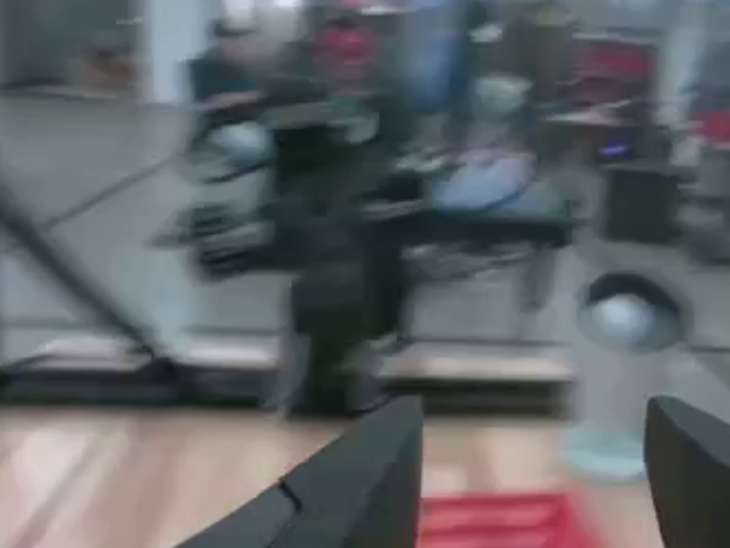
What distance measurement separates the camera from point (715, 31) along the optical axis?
12.670 ft

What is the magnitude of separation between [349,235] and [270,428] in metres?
0.313

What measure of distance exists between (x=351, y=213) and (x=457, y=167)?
87.4cm

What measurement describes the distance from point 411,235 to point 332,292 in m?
0.191

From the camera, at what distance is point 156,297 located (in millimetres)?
3146

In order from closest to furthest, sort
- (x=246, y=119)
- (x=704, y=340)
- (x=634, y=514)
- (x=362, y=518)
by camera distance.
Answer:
1. (x=362, y=518)
2. (x=246, y=119)
3. (x=634, y=514)
4. (x=704, y=340)

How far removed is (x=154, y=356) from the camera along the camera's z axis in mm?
794

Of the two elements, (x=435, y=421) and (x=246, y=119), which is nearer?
(x=246, y=119)

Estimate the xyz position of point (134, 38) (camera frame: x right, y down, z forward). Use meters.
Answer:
(-1.247, -1.298, 4.197)

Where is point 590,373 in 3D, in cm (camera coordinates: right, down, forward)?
(22.6, 10.0, 68.4)

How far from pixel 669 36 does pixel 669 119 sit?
1.526 ft

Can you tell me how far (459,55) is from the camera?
134.3cm

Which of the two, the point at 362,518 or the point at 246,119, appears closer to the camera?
the point at 362,518

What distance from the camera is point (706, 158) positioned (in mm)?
4055

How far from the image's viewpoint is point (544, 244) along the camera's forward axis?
4.206ft

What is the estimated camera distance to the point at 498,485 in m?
0.687

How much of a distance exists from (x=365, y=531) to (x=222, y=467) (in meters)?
0.669

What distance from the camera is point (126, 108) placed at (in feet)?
14.133

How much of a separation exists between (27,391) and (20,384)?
1.5 centimetres

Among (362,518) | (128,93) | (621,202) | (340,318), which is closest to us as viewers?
(362,518)

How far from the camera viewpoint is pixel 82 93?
4.306 m

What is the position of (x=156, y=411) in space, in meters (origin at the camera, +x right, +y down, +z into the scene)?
(-0.223, 0.151, 0.812)

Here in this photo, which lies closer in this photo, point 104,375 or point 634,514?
point 634,514
